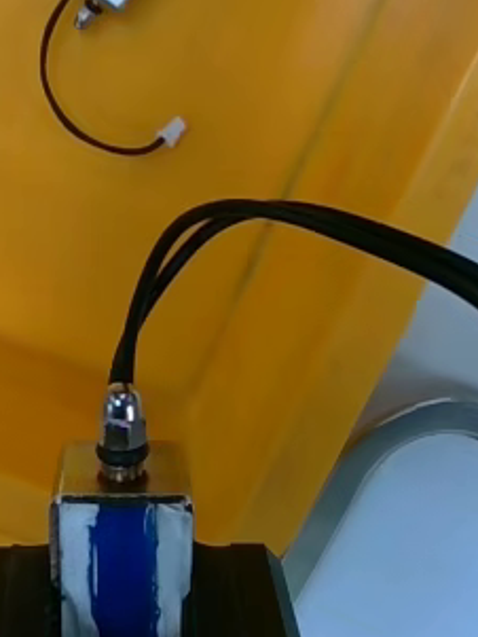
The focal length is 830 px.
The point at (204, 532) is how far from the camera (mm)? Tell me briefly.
Looking through the camera, the point at (204, 532) is about 232 mm away.
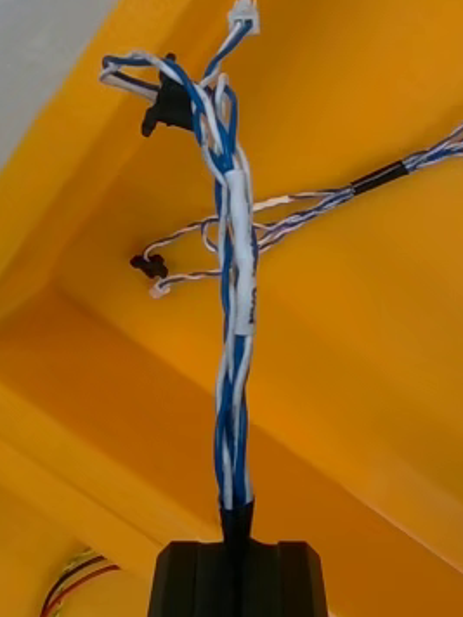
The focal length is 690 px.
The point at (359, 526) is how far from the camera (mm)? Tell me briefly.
Looking through the camera, the point at (359, 526) is about 276 mm away.
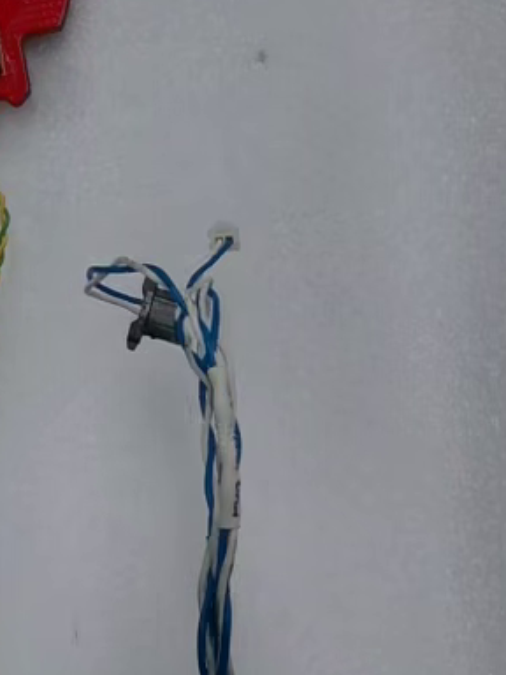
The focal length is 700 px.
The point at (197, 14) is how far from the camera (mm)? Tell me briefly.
Looking through the camera, the point at (197, 14) is about 178 mm away.
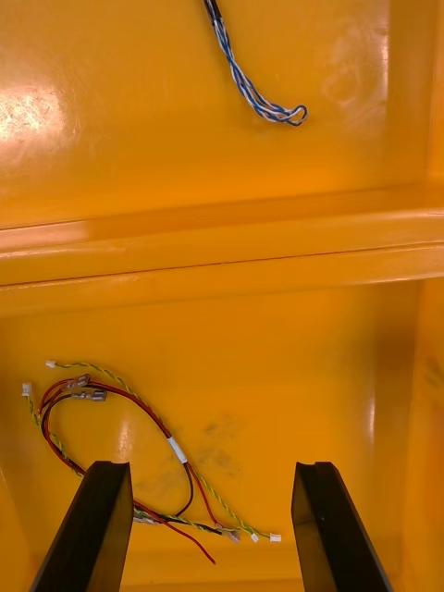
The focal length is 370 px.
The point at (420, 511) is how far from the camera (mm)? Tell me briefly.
Looking through the camera, the point at (420, 511) is about 251 mm away.
